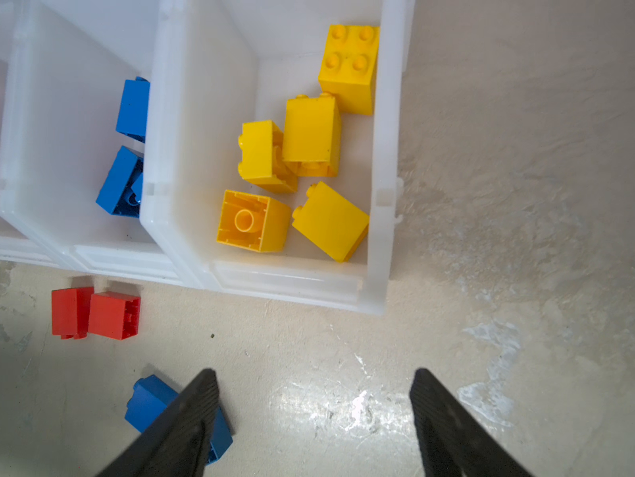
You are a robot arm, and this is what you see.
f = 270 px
[request] How far does the yellow bin at (x=292, y=284) sit from the spot at (x=2, y=267)?
[reply] The distance is about 35.1 cm.
[request] How far does the spot at (x=233, y=334) sit from the spot at (x=464, y=287)?
[reply] The distance is about 17.2 cm.
[request] How far does the spot at (x=625, y=235) sit from the spot at (x=586, y=451)?
[reply] The distance is about 11.7 cm.
[request] How far does the spot at (x=340, y=57) sit from the spot at (x=625, y=183)?
[reply] The distance is about 17.8 cm.
[request] For my depth test, please say which of the spot at (x=2, y=267) and the yellow bin at (x=292, y=284) is the farther object.
[reply] the spot at (x=2, y=267)
[request] Report the depth value at the spot at (x=625, y=183).
[reply] About 15.5 cm.
